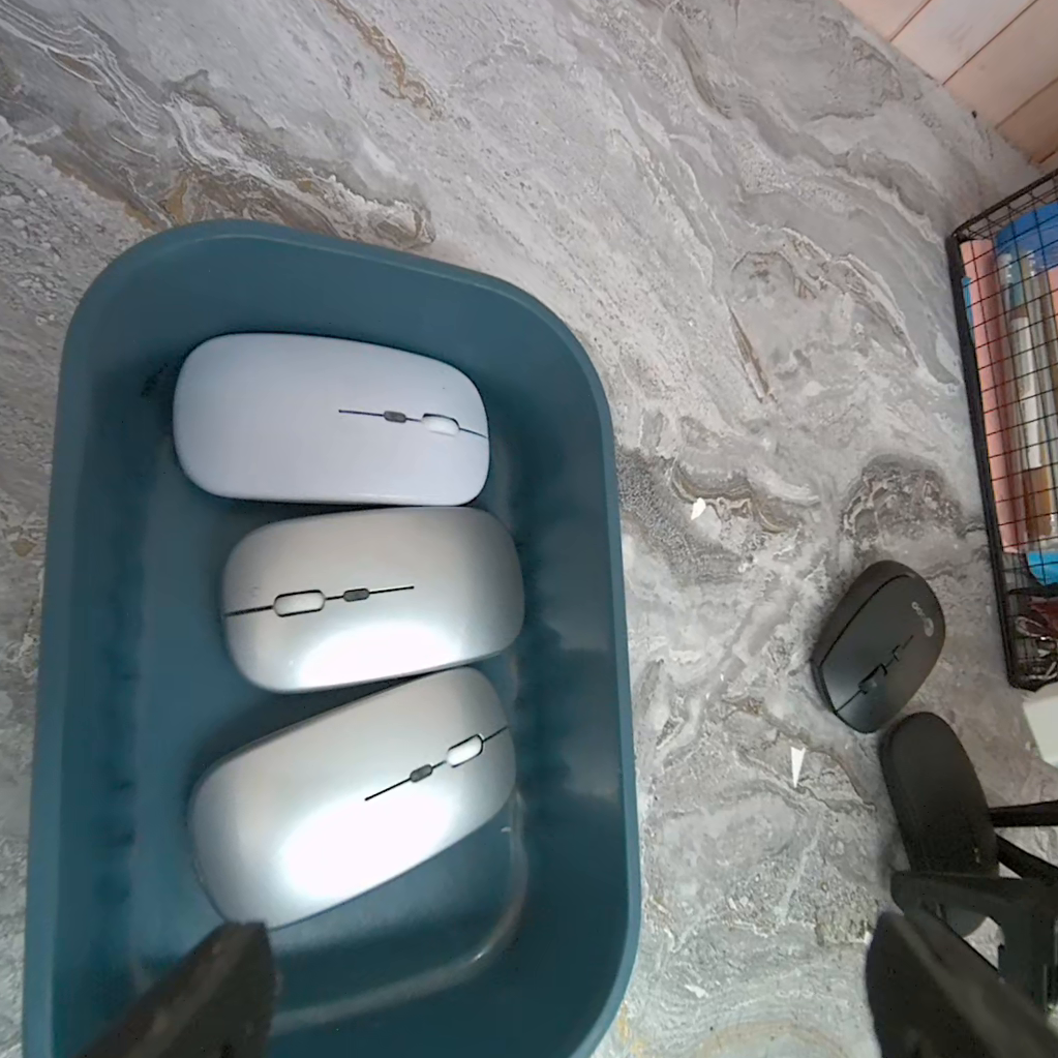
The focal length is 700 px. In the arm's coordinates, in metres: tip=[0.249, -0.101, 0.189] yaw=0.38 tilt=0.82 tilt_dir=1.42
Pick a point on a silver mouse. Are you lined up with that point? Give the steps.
Silver mouse: at (315, 814)
Spot straight below the gripper: (347, 807)
Error right in the picture ≈ -0.009 m
Error up in the picture ≈ -0.002 m
Picture right, in the arm's axes = (cos(yaw), sin(yaw)) = (cos(0.38), sin(0.38)) = (0.929, 0.371)
Picture up, in the arm's axes = (-sin(yaw), cos(yaw)) = (-0.371, 0.929)
Move = error right × picture right + error up × picture up = -0.009 × (0.929, 0.371) + (-0.002) × (-0.371, 0.929) = (-0.008, -0.005) m
Target = tip + move = (0.249, -0.101) + (-0.008, -0.005) = (0.241, -0.106) m
Distance to move = √((-0.008)² + (-0.005)²) = 0.009 m
Lined up (within 0.02 m)? 0.009 < 0.02, so yes
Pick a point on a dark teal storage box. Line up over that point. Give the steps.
Dark teal storage box: at (454, 983)
Spot straight below the gripper: (347, 807)
Error right in the picture ≈ 0.047 m
Error up in the picture ≈ -0.062 m
Picture right, in the arm's axes = (cos(yaw), sin(yaw)) = (cos(0.38), sin(0.38)) = (0.929, 0.371)
Picture up, in the arm's axes = (-sin(yaw), cos(yaw)) = (-0.371, 0.929)
Move = error right × picture right + error up × picture up = 0.047 × (0.929, 0.371) + (-0.062) × (-0.371, 0.929) = (0.067, -0.040) m
Target = tip + move = (0.249, -0.101) + (0.067, -0.040) = (0.316, -0.141) m
Distance to move = √(0.067² + (-0.040)²) = 0.078 m
Lined up to begin with (within 0.02 m)? 0.078 ≥ 0.02, so no
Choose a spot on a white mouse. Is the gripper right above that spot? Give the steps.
White mouse: at (309, 418)
Spot straight below the gripper: (347, 807)
Error right in the picture ≈ -0.020 m
Error up in the picture ≈ 0.122 m
Picture right, in the arm's axes = (cos(yaw), sin(yaw)) = (cos(0.38), sin(0.38)) = (0.929, 0.371)
Picture up, in the arm's axes = (-sin(yaw), cos(yaw)) = (-0.371, 0.929)
Move = error right × picture right + error up × picture up = -0.020 × (0.929, 0.371) + 0.122 × (-0.371, 0.929) = (-0.064, 0.106) m
Target = tip + move = (0.249, -0.101) + (-0.064, 0.106) = (0.185, 0.005) m
Distance to move = √((-0.064)² + 0.106²) = 0.124 m
Lined up (within 0.02 m)? 0.124 ≥ 0.02, so no
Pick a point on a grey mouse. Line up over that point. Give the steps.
Grey mouse: at (874, 655)
Spot straight below the gripper: (347, 807)
Error right in the picture ≈ 0.261 m
Error up in the picture ≈ 0.054 m
Picture right, in the arm's axes = (cos(yaw), sin(yaw)) = (cos(0.38), sin(0.38)) = (0.929, 0.371)
Picture up, in the arm's axes = (-sin(yaw), cos(yaw)) = (-0.371, 0.929)
Move = error right × picture right + error up × picture up = 0.261 × (0.929, 0.371) + 0.054 × (-0.371, 0.929) = (0.222, 0.147) m
Target = tip + move = (0.249, -0.101) + (0.222, 0.147) = (0.471, 0.046) m
Distance to move = √(0.222² + 0.147²) = 0.266 m
Lined up to begin with (within 0.02 m)? 0.266 ≥ 0.02, so no
